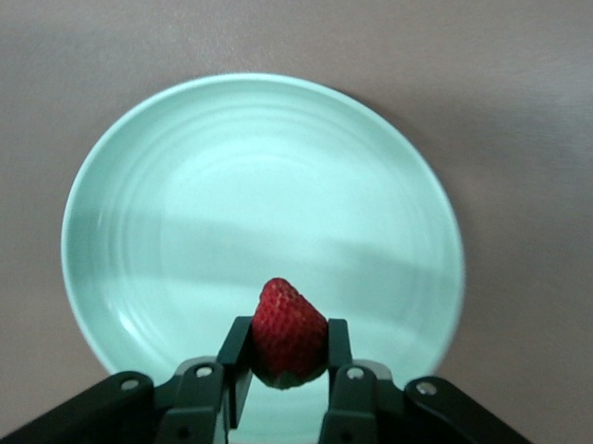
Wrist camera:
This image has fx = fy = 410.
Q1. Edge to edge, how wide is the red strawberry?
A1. 3 cm

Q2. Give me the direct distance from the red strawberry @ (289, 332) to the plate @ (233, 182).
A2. 10 cm

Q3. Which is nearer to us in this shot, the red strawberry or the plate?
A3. the red strawberry

